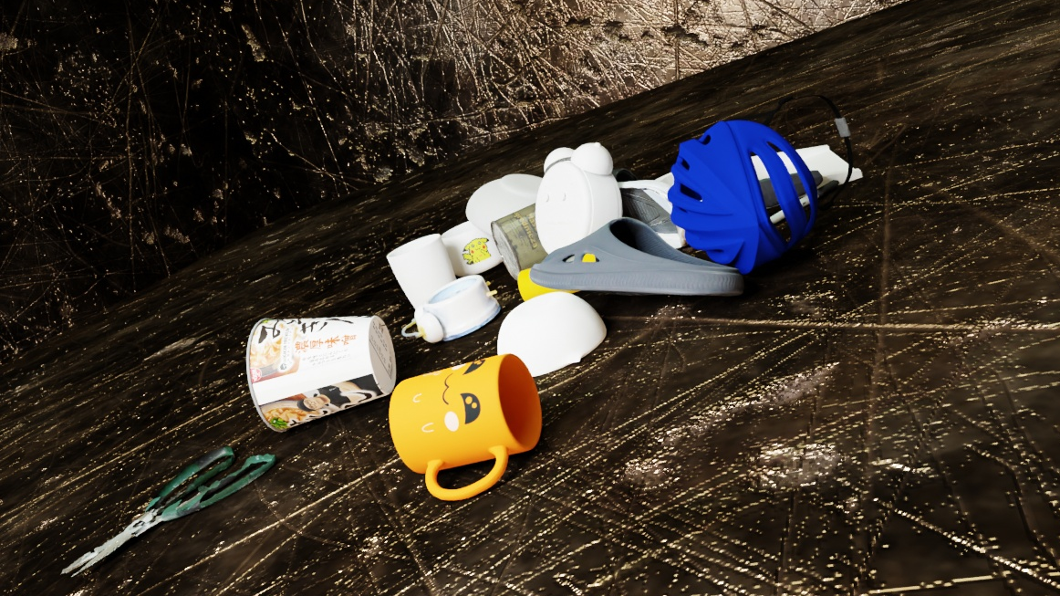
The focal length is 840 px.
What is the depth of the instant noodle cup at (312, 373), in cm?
90.2
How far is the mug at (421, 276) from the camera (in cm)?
121.6
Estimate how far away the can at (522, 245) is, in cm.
115.0
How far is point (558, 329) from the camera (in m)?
0.817
